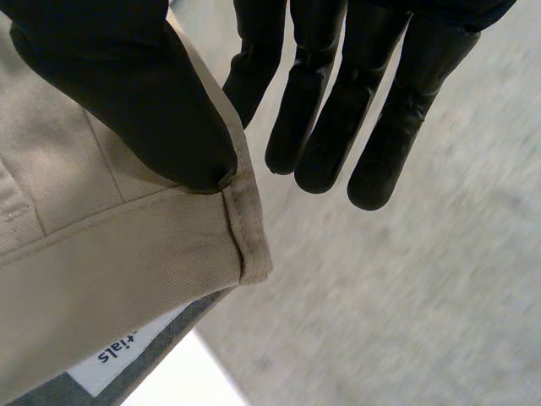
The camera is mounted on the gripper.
> How far is pixel (217, 393) from where the picture was taken, in cm? Just the number.
57.8
> depth from camera for pixel (531, 96)
Measure in cm. Just the number.
52.6
> Say the depth of pixel (379, 248). Measure in cm. Just the number.
57.4
> Looking at this photo, what's the depth of pixel (420, 201), in cm? Just the number.
56.2
> What depth would a depth sensor at the camera report for pixel (281, 223), in cm? Just the number.
65.0
> I need the actual distance from pixel (188, 28) to pixel (217, 393), not the on-screen one. Measure in cm. Just the number.
81.7
> Which is nearer to the camera, would you say: pixel (254, 126) or pixel (188, 28)?
pixel (254, 126)
> Please determine how far apart pixel (281, 223) and pixel (531, 96) are. Measure in cm. Just the number.
46.4
